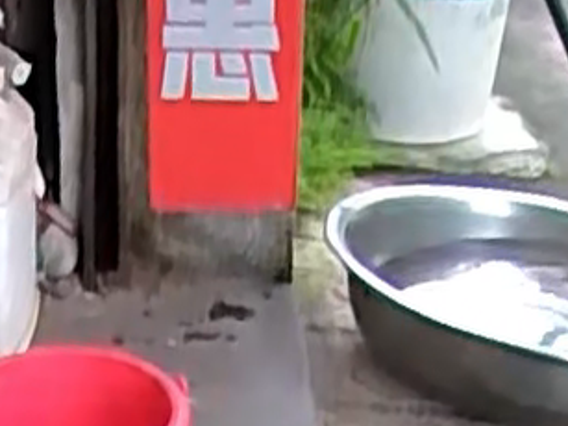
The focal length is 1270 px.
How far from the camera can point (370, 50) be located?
67.76 inches

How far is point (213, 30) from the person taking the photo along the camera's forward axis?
1117 millimetres

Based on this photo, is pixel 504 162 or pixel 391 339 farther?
pixel 504 162

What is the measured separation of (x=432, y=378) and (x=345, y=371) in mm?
95

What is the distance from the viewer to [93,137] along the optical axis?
1146mm

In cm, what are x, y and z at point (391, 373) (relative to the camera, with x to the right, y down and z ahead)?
(8.7, 13.0, 103.6)

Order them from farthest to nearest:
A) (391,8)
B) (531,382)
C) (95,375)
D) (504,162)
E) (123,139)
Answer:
(504,162) → (391,8) → (123,139) → (531,382) → (95,375)

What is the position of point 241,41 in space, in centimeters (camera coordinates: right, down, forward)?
(-3.8, -15.0, 112.6)

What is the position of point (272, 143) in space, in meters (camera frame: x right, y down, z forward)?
(-0.011, -0.064, 1.180)

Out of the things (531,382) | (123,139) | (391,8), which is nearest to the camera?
(531,382)

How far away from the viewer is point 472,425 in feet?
3.332

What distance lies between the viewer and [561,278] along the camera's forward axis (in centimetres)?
118.2

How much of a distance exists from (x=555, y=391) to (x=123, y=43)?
0.427 meters

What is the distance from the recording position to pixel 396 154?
184.0cm

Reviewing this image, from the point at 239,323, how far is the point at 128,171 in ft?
0.546

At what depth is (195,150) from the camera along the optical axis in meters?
1.201

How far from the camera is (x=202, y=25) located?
1.104m

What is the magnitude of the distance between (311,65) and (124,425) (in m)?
0.966

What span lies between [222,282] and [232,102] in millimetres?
166

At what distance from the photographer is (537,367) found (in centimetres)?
94.8

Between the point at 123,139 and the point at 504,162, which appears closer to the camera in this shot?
the point at 123,139

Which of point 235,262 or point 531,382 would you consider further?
point 235,262

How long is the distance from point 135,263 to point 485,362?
1.134 feet
